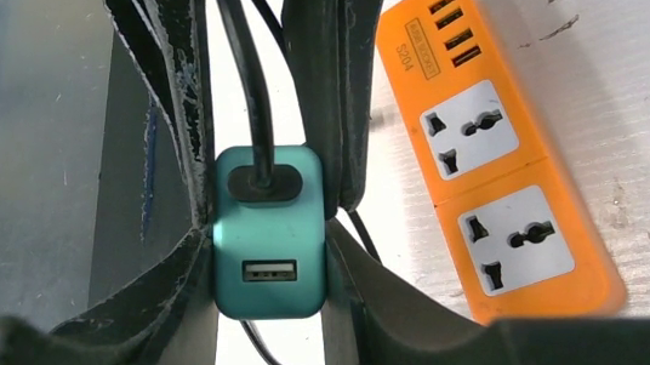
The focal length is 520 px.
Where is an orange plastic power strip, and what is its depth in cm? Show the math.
Pixel: (490, 198)
Endpoints: (429, 193), (547, 135)
Size in the image = √((547 - 429)² + (193 - 135)²) = 131 px
True size ≈ 5.0 cm
Distance from the camera = focal length · true size / size in the image = 520 · 5.0 / 131 = 19.8 cm
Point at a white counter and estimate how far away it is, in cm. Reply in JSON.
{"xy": [636, 16], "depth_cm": 21.3}
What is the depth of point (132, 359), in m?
0.061
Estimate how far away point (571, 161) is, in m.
0.215
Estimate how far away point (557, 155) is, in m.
0.201
